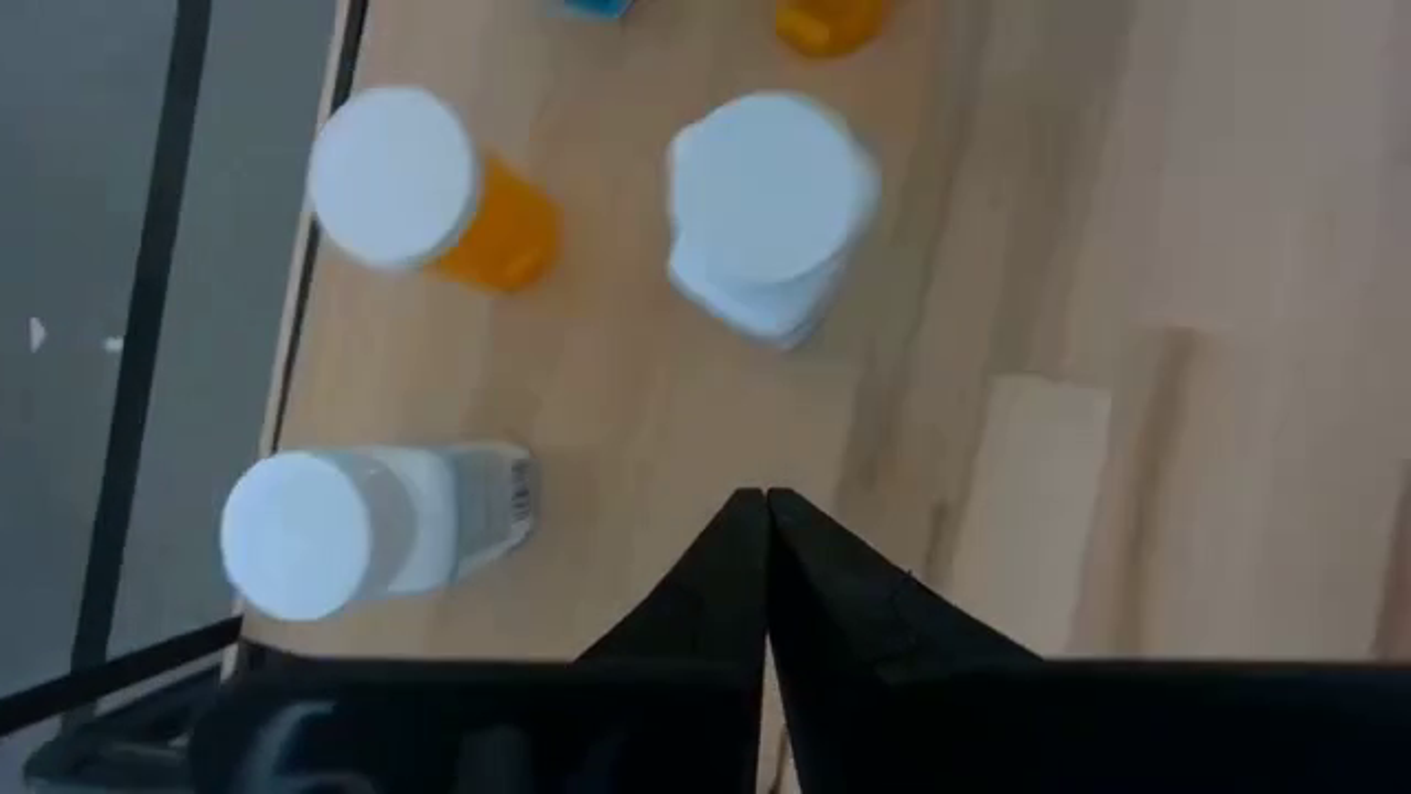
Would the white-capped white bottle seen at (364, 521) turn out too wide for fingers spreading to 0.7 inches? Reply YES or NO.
YES.

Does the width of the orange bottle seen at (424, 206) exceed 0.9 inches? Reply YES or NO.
YES.

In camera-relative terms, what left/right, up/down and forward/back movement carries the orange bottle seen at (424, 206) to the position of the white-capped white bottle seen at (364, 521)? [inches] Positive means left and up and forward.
(0.2, -3.0, -0.8)

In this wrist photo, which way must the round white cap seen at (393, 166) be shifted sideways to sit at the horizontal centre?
right

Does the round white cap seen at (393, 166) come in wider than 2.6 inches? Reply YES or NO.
NO.

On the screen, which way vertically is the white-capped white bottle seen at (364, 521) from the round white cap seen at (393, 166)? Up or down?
down

